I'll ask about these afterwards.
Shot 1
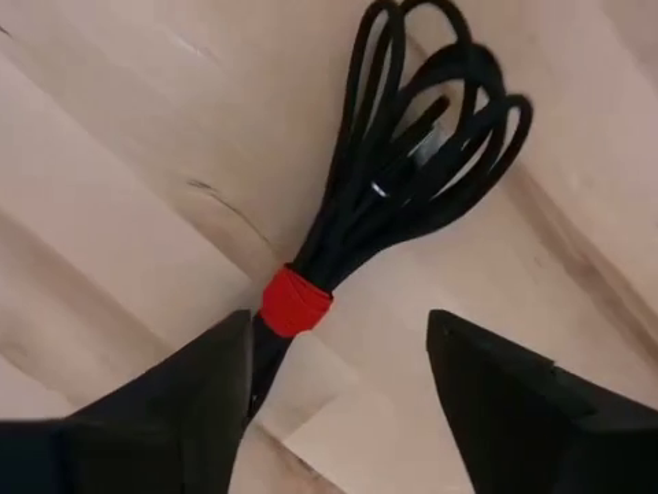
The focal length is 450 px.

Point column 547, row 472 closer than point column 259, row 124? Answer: yes
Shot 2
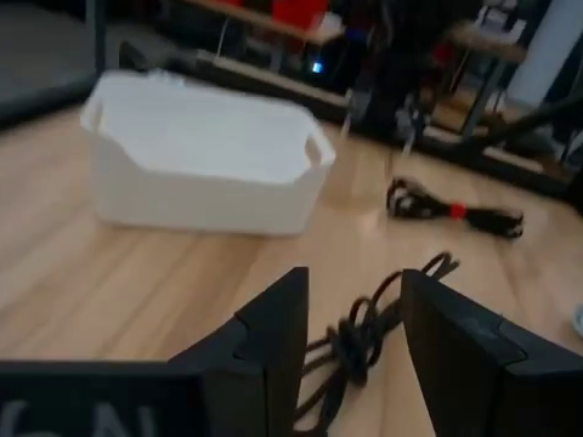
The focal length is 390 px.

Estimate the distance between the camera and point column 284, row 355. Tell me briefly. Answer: Looks like 0.070 meters.
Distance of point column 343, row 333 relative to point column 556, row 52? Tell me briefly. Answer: approx 5.484 meters
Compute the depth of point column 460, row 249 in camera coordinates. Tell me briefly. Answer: About 0.422 meters.
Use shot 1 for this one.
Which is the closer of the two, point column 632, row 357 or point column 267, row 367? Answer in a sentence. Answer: I'd say point column 267, row 367.
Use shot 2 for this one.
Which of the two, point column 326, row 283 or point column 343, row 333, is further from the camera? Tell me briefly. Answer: Farther: point column 326, row 283
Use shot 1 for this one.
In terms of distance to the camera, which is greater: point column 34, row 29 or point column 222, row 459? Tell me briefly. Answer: Point column 34, row 29, by depth.
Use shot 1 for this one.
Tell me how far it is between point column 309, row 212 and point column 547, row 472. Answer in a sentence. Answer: The distance is about 0.100 meters.
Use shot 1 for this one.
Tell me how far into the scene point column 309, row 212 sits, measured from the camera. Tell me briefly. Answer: 0.147 meters.
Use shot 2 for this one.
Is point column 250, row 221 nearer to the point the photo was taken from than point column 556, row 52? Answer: yes
